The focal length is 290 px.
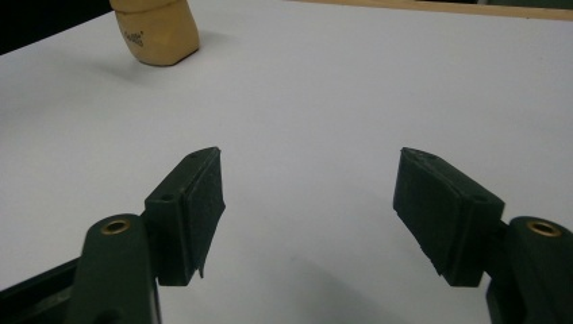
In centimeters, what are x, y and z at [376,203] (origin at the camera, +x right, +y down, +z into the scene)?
(4.8, 2.2, 15.7)

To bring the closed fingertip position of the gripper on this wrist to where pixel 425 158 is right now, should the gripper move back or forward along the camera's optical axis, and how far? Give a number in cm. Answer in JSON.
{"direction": "back", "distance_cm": 2.0}

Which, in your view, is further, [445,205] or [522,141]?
[522,141]

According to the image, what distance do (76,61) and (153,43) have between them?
147 millimetres

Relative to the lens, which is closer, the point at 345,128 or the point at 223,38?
the point at 345,128

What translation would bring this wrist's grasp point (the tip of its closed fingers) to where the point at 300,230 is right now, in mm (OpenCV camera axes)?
(-1, 29, 40)

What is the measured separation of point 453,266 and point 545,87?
0.207 m

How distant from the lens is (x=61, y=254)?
16.2cm

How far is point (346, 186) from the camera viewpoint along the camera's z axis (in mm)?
168

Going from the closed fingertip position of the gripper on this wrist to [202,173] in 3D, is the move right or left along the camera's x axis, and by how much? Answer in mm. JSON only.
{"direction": "left", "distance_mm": 33}

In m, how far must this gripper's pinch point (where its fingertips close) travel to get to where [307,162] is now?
0.075

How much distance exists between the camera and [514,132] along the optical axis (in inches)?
7.06

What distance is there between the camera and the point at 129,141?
231 mm

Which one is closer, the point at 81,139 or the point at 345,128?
the point at 345,128

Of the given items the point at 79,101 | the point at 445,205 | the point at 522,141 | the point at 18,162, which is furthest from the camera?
the point at 79,101

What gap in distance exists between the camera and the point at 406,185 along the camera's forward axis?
9.6 centimetres

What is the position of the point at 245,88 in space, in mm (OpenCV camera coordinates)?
(-36, -66, 264)

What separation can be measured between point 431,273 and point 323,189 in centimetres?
6.7

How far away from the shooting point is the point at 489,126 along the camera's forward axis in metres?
0.186

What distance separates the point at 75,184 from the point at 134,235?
179mm

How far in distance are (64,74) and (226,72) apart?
0.209 meters

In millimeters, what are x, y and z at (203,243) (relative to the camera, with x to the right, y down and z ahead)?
(-23, 23, 81)

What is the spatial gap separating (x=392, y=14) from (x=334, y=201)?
0.915 feet

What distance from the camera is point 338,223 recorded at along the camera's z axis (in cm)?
15.2

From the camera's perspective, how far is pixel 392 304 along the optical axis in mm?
121

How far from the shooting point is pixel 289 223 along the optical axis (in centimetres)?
15.6

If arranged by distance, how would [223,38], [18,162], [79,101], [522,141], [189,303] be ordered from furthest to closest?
1. [223,38]
2. [79,101]
3. [18,162]
4. [522,141]
5. [189,303]
